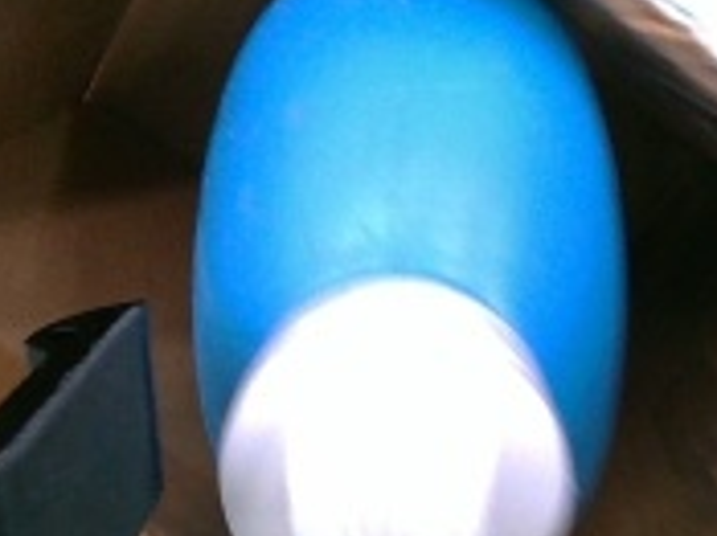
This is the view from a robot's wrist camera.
- At what distance from the camera does the spot at (55, 255) appear? Give it in cm. Answer in a sentence.
- From the viewpoint of this photo, the spot at (55, 255) is 18.1 cm away.
- Is the camera closer to the spot at (96, 370) than to the spot at (174, 42)?
- Yes.
- I'd like the distance from the camera to the spot at (63, 263). Give it in cm. Answer in a sentence.
- The distance between the camera and the spot at (63, 263) comes out to 18.0 cm.
